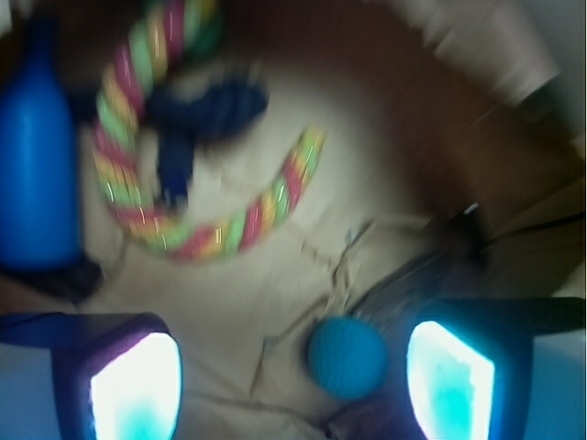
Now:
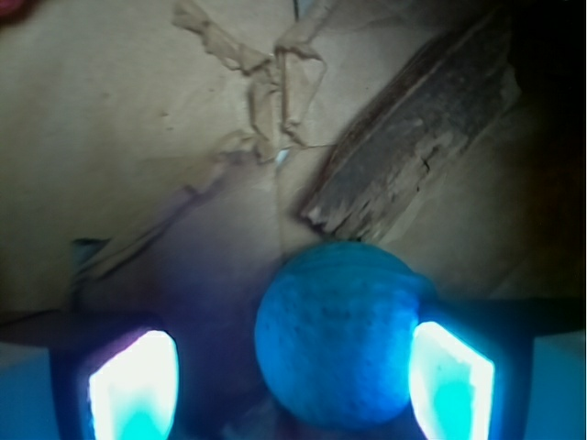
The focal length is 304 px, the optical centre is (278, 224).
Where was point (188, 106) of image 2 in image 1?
[304, 286]
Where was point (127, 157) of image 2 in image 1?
[281, 308]
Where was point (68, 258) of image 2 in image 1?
[256, 352]
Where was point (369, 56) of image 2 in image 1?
[375, 258]
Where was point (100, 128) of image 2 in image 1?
[270, 297]
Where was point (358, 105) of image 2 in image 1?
[372, 279]
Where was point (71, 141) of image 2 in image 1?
[258, 303]
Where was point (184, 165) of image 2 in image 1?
[303, 310]
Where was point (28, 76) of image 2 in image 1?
[242, 277]
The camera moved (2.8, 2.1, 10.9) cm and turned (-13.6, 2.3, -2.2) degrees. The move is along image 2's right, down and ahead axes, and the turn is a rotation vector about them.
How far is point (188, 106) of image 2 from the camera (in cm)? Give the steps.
Same point in image 1: (304, 286)
Lens distortion: small
Without the rotation = (304, 286) rotated by (13.6, -2.3, 2.2) degrees = (290, 214)
Disparity in y = 214 - 106 = 108 px
Pixels from centre = 214 - 224 = -10 px
Depth = (focal length · move down - pixels from centre · move ahead) / disparity = (304 · 2.1 - (-10) · 10.9) / 108 = (638.4 - (-109)) / 108 = 747.4 / 108 = 6.9 cm
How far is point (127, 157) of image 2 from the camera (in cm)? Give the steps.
Same point in image 1: (281, 308)
Lens distortion: small
Without the rotation = (281, 308) rotated by (13.6, -2.3, 2.2) degrees = (267, 234)
Disparity in x = 267 - 127 = 140 px
Pixels from centre = 267 - 278 = -11 px
Depth = (focal length · move right - pixels from centre · move ahead) / disparity = (304 · 2.8 - (-11) · 10.9) / 140 = (851.2 - (-119.9)) / 140 = 971.1 / 140 = 6.9 cm
